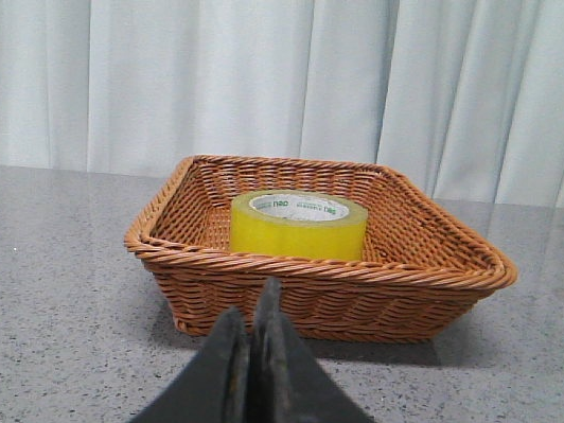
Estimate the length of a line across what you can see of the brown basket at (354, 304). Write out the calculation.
Physical span ~ 23.9 cm
Edges: (125, 242), (505, 257)
Span in the image = sqrt((505 - 125)**2 + (257 - 242)**2) = 380 px
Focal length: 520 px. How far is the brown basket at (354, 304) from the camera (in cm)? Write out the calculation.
Depth = focal length * physical span / span in the image = 520 * 23.9 / 380 = 32.7 cm
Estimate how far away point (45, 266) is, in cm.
43.7
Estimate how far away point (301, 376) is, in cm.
8.6
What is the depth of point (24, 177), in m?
0.738
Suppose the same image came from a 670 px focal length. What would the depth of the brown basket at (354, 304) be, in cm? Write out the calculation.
Depth = focal length * physical span / span in the image = 670 * 23.9 / 380 = 42.1 cm
